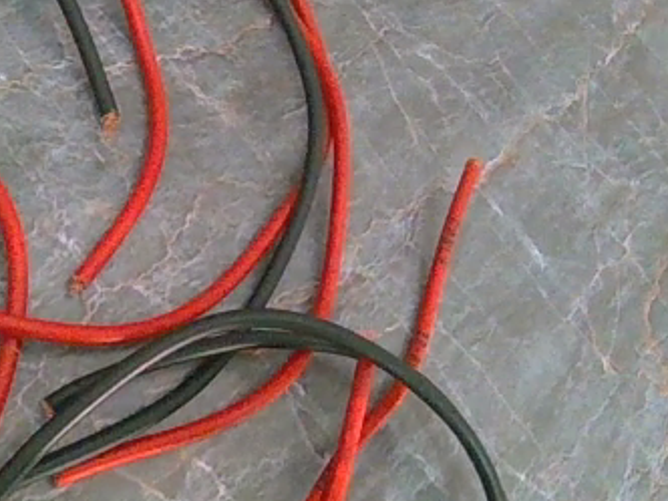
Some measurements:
[request] Distance of the spot at (x=202, y=298) from the lens?
[reply] Around 14.0cm.
[request] From where this photo was taken, how far away is the spot at (x=230, y=71)?
[reply] Around 16.2cm.
[request] Estimate, in the real 3D scene, the distance from the spot at (x=230, y=71) to the spot at (x=196, y=401).
[reply] Around 6.9cm.
